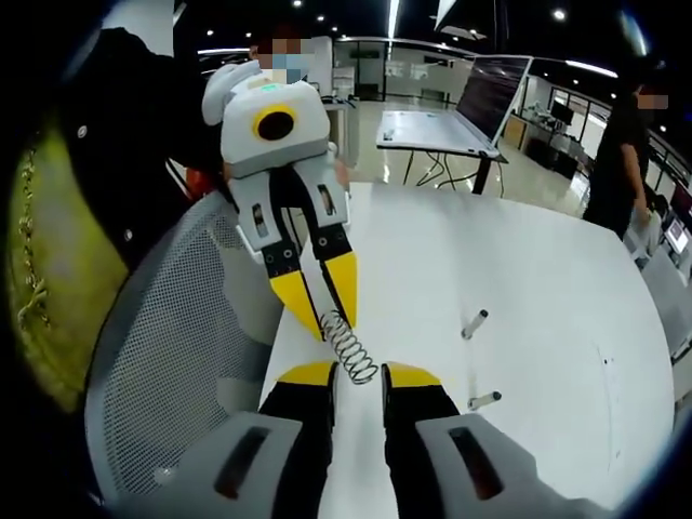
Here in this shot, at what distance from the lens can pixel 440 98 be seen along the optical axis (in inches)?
160.06

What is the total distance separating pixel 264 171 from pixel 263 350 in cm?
25.7

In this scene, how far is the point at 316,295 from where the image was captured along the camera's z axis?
32.7 cm

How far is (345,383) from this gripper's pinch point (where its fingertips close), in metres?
0.140

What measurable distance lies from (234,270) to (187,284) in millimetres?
72

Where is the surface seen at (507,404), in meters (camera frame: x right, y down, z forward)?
(0.194, 0.180, 0.201)

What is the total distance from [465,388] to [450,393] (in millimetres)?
21

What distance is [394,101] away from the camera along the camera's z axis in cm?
443.5

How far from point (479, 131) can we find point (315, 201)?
48.7 centimetres

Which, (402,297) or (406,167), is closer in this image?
(402,297)

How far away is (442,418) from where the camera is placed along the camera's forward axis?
5.6 centimetres

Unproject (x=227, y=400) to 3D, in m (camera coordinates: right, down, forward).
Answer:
(-0.167, 0.179, 0.225)

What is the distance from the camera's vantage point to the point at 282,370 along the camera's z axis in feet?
0.818

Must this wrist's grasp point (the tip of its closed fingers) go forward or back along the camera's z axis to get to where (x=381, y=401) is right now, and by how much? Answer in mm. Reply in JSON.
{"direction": "forward", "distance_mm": 99}

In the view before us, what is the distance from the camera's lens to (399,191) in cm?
52.3

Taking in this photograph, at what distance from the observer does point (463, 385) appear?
22.9 cm

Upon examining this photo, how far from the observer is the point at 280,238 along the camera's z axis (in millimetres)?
143

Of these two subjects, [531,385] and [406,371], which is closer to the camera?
[406,371]

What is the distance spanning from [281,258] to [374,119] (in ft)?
14.953

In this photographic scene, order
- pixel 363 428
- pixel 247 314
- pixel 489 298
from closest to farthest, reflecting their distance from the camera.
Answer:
pixel 363 428 → pixel 247 314 → pixel 489 298

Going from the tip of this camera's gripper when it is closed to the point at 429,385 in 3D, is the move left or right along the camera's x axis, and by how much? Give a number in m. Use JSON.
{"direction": "right", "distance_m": 0.026}

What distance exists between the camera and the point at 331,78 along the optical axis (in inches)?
169.83

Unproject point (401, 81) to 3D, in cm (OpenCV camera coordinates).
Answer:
(109.8, -429.1, 404.1)

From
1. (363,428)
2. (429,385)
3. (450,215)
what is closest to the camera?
(429,385)

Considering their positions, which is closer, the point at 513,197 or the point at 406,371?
the point at 406,371

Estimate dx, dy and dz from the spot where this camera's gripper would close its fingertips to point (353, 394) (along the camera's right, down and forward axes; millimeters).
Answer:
(-6, 88, 106)

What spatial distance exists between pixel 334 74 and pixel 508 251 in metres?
6.203
